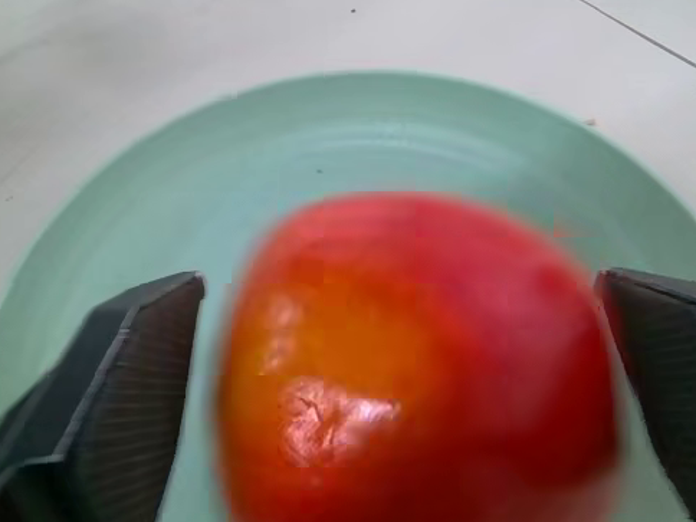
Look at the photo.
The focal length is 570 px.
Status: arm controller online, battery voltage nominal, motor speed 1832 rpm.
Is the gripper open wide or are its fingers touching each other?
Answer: The gripper is open, with its fingers well apart.
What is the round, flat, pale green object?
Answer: A plate.
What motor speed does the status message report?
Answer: The reported motor speed is 1832 rpm.
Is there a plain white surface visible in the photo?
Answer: Yes, a white surface is visible around the edge of the scene.
Find the depth of pixel (163, 417). (in cm)
Answer: 7.5 centimetres.
The fruit located at (417, 397) is less than 10 centimetres from camera, true?
Answer: Yep.
